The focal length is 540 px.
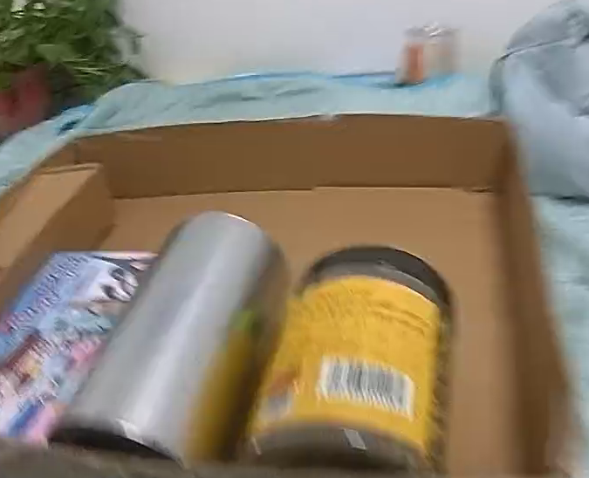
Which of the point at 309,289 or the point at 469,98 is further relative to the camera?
the point at 469,98

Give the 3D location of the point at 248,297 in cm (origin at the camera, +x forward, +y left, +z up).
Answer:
(29.0, 2.5, -3.1)

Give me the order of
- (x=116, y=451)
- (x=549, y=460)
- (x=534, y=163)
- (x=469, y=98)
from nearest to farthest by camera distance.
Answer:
1. (x=549, y=460)
2. (x=116, y=451)
3. (x=534, y=163)
4. (x=469, y=98)

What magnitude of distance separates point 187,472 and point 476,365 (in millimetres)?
190

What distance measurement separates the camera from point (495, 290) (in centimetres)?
36.5

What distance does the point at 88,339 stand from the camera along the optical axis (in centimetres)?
33.2

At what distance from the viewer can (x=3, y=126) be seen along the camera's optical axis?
0.969 meters

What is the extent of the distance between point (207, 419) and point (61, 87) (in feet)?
3.292

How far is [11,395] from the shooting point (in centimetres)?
29.6

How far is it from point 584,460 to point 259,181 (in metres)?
0.402

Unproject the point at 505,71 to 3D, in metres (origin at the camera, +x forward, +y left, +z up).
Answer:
(0.558, -0.230, 0.199)

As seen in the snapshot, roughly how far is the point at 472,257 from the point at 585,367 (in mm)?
134

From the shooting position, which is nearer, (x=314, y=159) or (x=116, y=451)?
(x=116, y=451)

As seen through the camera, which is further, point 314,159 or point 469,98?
point 469,98

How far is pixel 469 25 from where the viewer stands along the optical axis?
0.906m

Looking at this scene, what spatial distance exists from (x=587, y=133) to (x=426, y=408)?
14.81 inches

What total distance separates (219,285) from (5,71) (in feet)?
2.793

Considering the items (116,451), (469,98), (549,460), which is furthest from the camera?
(469,98)

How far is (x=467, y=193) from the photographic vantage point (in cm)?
48.2

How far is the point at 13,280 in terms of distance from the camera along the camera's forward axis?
37.7 cm

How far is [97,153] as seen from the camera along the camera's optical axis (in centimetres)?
57.2

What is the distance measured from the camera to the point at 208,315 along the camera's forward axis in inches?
10.45

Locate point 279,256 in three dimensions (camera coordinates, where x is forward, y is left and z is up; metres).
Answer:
(0.331, 0.009, -0.010)
